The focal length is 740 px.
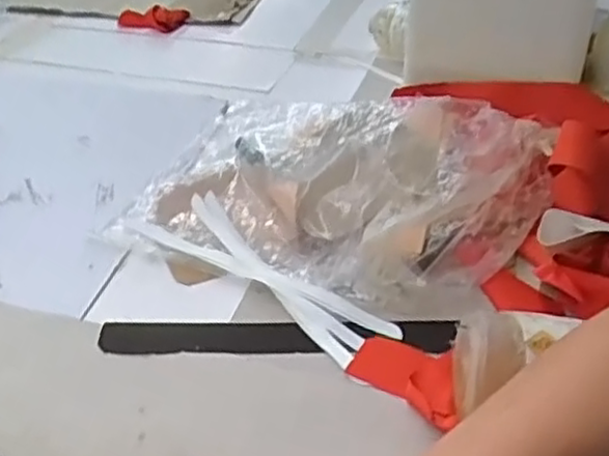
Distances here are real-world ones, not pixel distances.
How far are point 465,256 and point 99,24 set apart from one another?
67.1cm

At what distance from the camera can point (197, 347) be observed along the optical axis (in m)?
0.480

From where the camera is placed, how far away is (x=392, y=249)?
515 millimetres

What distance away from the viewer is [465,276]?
0.520 m

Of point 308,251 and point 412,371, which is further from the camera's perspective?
point 308,251

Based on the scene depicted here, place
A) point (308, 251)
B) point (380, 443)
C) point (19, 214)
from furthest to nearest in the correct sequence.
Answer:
point (19, 214)
point (308, 251)
point (380, 443)

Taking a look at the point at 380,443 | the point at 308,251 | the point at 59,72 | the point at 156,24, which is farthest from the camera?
the point at 156,24

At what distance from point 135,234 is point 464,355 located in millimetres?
284

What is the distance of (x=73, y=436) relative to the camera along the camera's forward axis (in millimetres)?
424

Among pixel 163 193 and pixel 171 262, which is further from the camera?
pixel 163 193

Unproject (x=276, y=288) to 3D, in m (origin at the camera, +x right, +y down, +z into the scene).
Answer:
(-0.019, 0.042, 0.512)

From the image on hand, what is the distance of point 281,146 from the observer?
65.2 cm

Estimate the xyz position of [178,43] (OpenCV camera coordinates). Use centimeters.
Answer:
(-16.3, -24.0, 95.3)

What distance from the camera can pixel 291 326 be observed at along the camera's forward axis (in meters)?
0.494

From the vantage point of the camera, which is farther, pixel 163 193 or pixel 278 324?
pixel 163 193

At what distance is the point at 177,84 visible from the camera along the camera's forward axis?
0.803 m

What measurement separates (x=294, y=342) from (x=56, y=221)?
239mm

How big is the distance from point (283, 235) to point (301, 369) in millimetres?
134

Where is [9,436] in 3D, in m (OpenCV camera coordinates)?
(-0.172, 0.122, 0.425)

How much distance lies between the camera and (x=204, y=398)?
446mm

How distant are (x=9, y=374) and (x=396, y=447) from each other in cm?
24.7

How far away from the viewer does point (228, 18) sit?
99.3cm

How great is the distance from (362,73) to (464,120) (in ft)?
0.784
